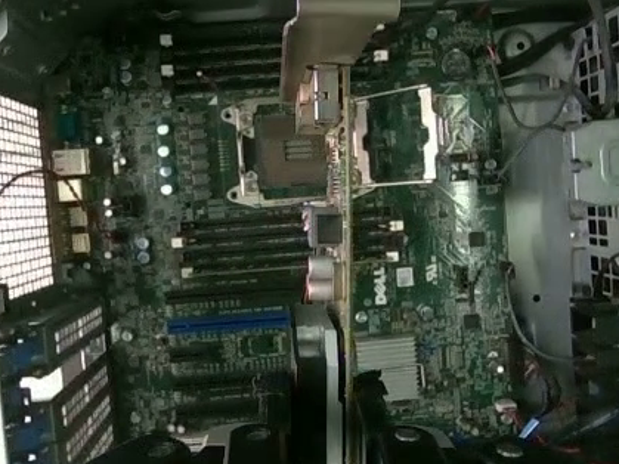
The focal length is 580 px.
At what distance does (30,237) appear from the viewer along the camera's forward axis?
1.101ft

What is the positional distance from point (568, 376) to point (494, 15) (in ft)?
0.867

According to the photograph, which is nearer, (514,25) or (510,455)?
(510,455)

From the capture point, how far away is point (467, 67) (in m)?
0.405

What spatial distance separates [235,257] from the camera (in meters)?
0.406

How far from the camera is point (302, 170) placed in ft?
1.331

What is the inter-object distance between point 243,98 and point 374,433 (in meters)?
0.322

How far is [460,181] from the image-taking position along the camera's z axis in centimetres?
41.3

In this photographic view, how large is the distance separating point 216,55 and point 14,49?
0.473ft

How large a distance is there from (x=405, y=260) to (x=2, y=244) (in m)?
0.257

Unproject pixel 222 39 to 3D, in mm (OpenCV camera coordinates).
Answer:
(-60, -134, 398)

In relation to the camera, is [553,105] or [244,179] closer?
[244,179]

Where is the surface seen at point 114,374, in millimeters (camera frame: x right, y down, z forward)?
(-138, 101, 409)

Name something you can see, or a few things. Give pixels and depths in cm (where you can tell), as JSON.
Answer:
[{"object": "gpu", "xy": [339, 3]}, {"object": "processor socket", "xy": [395, 138], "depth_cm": 41.0}]

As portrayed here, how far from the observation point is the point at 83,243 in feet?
1.270

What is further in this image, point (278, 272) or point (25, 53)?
point (278, 272)

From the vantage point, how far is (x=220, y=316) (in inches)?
15.98

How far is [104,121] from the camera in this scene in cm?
39.9
